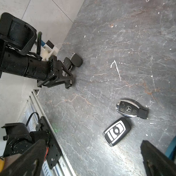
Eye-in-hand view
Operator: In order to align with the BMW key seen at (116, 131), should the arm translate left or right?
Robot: Right
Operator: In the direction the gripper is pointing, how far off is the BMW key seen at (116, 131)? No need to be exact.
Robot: Roughly 11 cm
